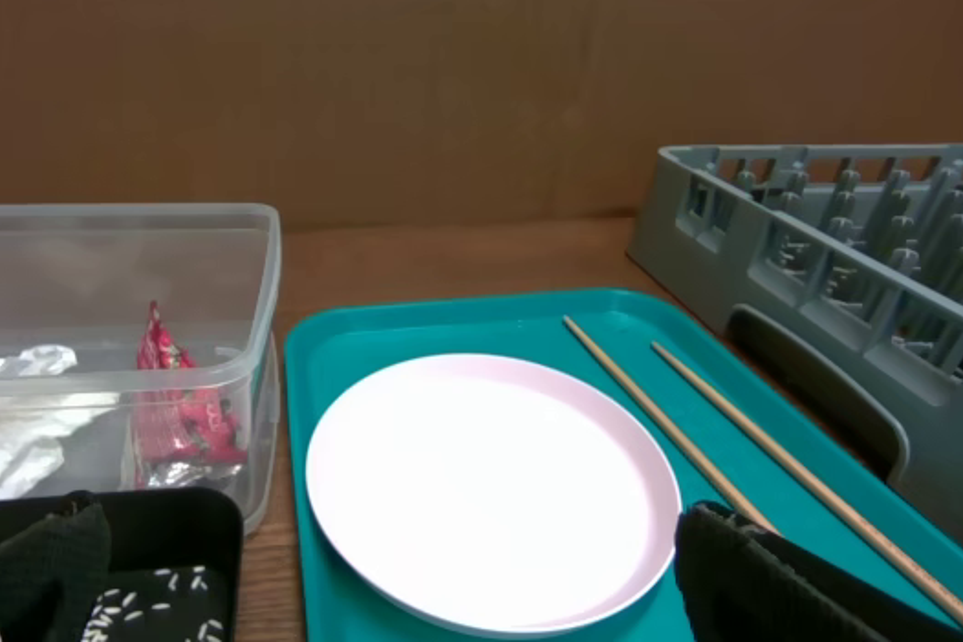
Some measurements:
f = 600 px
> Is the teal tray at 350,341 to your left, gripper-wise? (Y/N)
Y
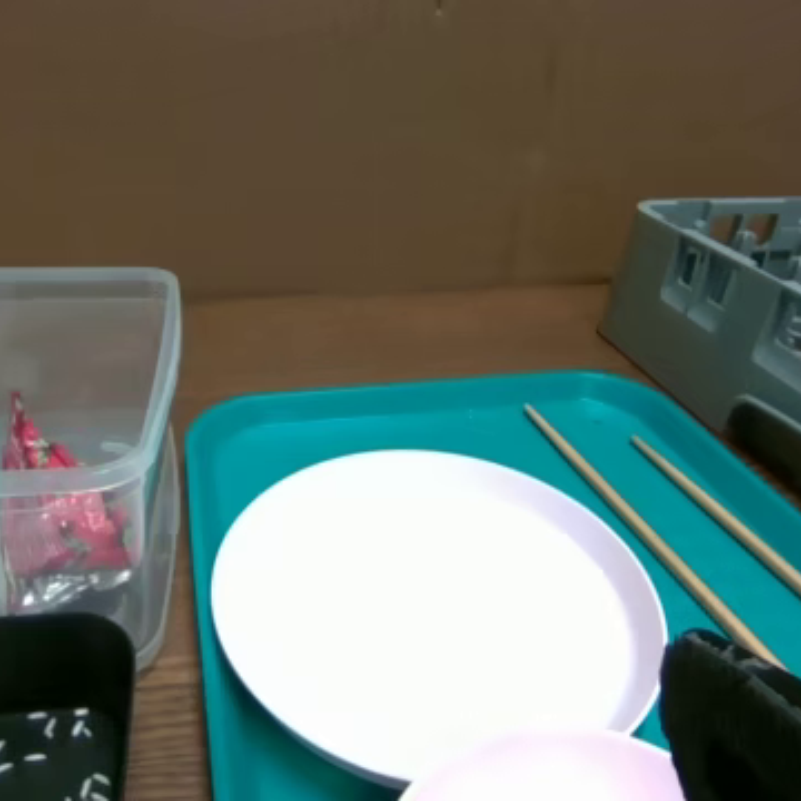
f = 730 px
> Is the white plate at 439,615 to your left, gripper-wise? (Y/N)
N
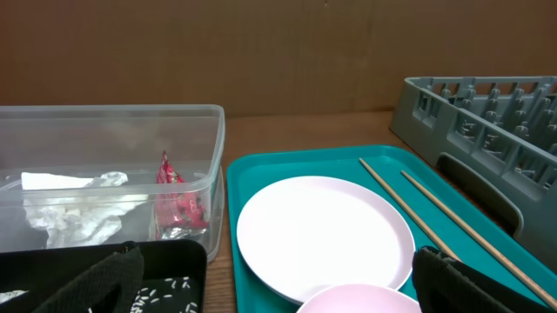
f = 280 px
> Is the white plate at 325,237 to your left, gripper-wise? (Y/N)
N
